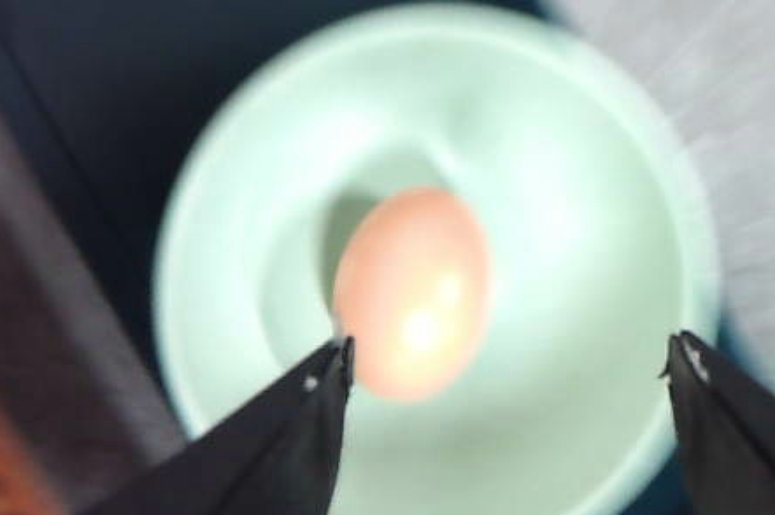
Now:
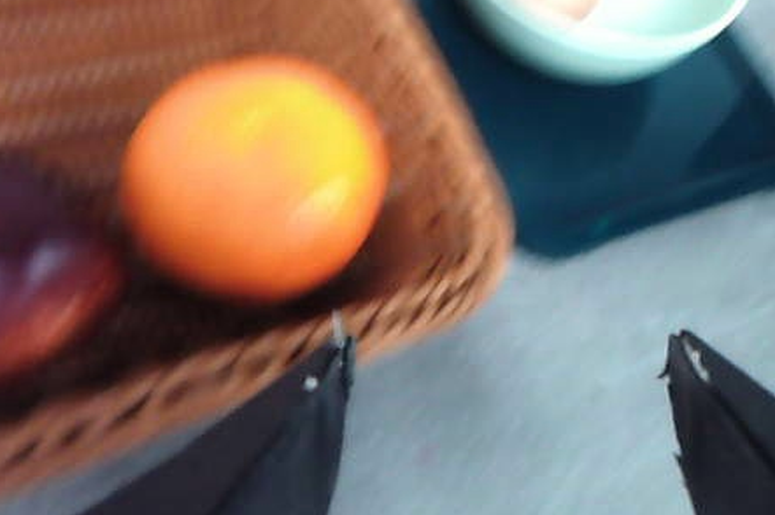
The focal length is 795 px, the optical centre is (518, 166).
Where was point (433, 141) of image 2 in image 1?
out of view
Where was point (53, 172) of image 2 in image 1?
out of view
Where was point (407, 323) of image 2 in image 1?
out of view
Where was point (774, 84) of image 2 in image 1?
[742, 329]
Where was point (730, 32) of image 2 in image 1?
hidden
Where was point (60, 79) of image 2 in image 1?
out of view
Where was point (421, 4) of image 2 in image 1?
hidden
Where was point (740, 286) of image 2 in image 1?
out of view
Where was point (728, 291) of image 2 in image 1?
out of view
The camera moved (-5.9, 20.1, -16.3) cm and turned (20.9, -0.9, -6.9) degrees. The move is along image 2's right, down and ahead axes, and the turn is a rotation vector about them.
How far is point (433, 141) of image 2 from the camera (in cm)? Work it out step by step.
Same point in image 1: out of view, so can't triangulate
Estimated depth ≈ 26.2 cm
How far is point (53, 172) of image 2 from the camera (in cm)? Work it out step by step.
Same point in image 1: out of view, so can't triangulate
Estimated depth ≈ 27.1 cm
